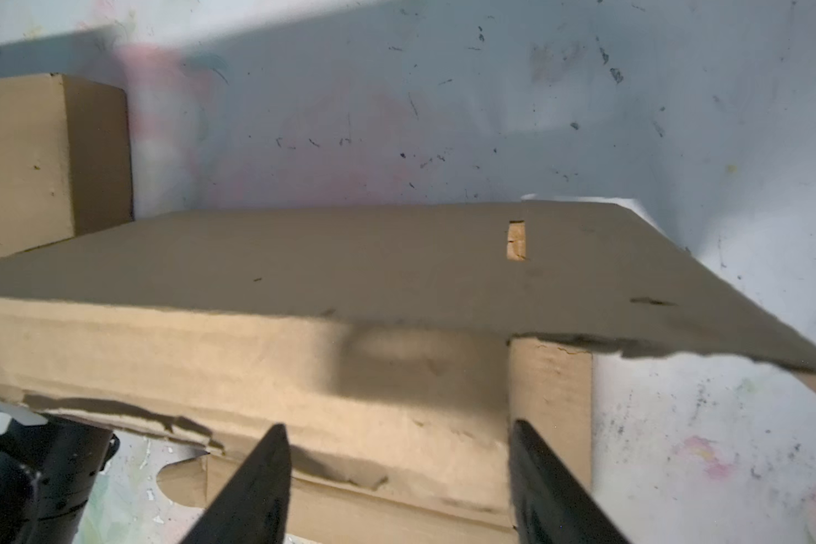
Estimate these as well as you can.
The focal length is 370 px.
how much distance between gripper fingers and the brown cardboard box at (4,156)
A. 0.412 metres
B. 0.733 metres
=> A
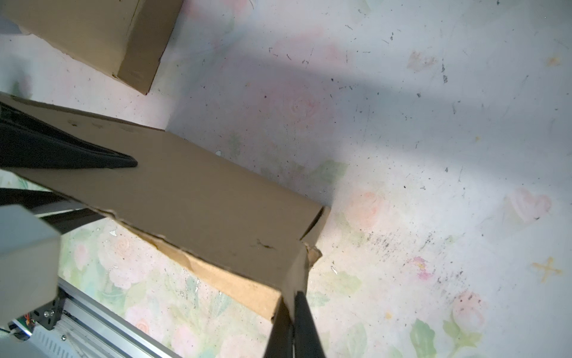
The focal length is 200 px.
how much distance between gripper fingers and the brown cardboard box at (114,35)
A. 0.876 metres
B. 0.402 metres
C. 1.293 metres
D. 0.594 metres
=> B
